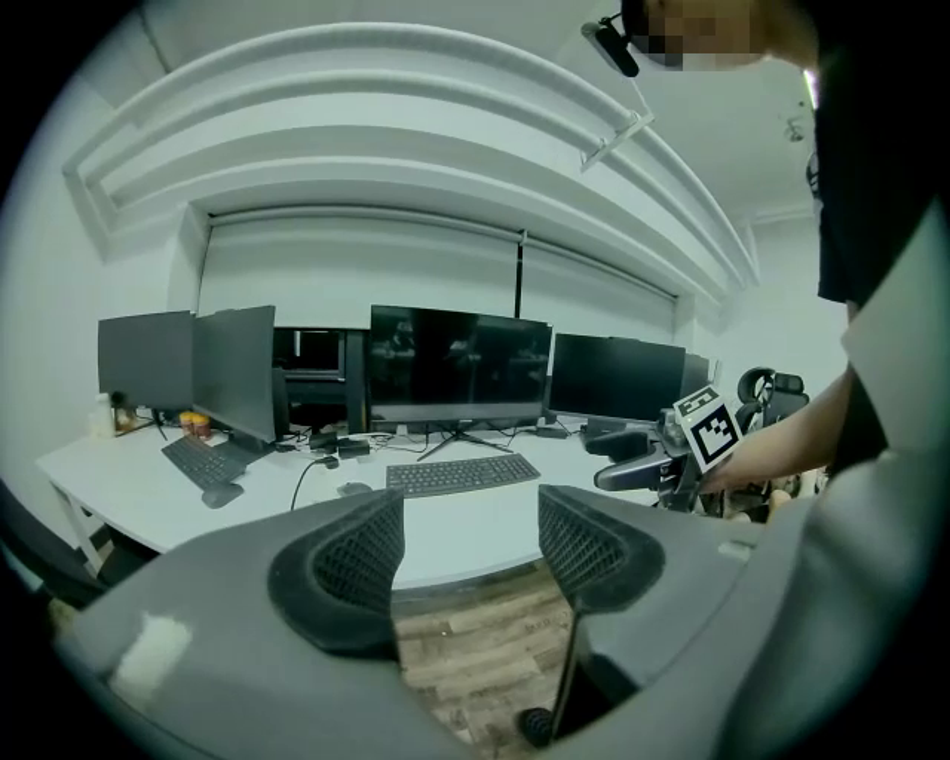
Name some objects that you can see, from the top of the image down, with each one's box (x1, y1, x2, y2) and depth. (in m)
1. white window blind: [199, 217, 517, 330], 0.899 m
2. white window blind: [521, 242, 675, 343], 1.309 m
3. black computer monitor: [368, 306, 552, 423], 0.678 m
4. black computer monitor: [273, 328, 346, 380], 1.010 m
5. black computer monitor: [549, 334, 686, 422], 0.787 m
6. black keyboard: [386, 454, 540, 499], 0.546 m

